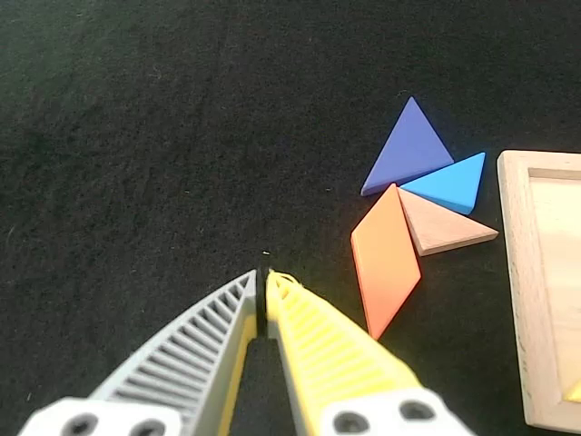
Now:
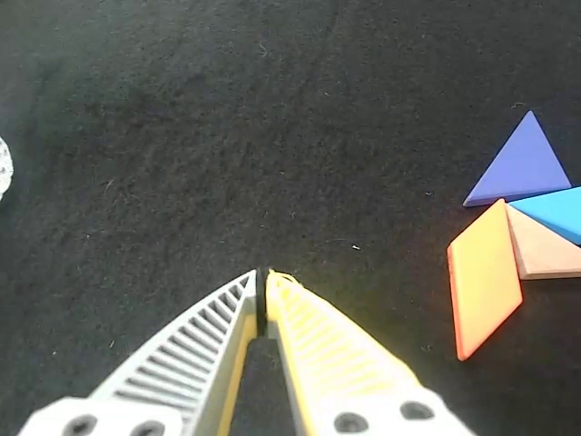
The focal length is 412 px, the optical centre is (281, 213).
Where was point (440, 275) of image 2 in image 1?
[347, 265]
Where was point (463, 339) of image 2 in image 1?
[371, 322]
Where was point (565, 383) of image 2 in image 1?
[471, 348]
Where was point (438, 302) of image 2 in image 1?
[347, 291]
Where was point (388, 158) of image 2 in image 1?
[288, 161]
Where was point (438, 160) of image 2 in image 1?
[334, 156]
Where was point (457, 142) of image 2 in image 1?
[351, 136]
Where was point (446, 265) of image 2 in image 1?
[351, 255]
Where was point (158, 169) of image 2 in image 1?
[61, 208]
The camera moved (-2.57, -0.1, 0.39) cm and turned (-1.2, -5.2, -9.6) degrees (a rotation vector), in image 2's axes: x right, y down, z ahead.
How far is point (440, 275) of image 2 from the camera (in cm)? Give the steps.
Match in image 1: (347, 265)
Lens distortion: small
Corrected for the turn = (347, 265) rotated by (1.2, 5.2, 9.6) degrees = (377, 271)
Disparity in x = 377 − 440 = -63 px
Pixels from centre = 377 − 281 = 96 px
Depth = (focal length × move right − pixels from centre × move ahead) ÷ disparity = (412 × (-2.57) − 96 × 0.39) ÷ (-63) = (-1058.84 − 37.44) ÷ (-63) = -1096.28 ÷ (-63) = 17.4 cm
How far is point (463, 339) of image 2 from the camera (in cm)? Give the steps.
Match in image 1: (371, 322)
Lens distortion: small
Corrected for the turn = (371, 322) rotated by (1.2, 5.2, 9.6) degrees = (391, 332)
Disparity in x = 391 − 463 = -72 px
Pixels from centre = 391 − 281 = 110 px
Depth = (focal length × move right − pixels from centre × move ahead) ÷ disparity = (412 × (-2.57) − 110 × 0.39) ÷ (-72) = (-1058.84 − 42.9) ÷ (-72) = -1101.74 ÷ (-72) = 15.3 cm
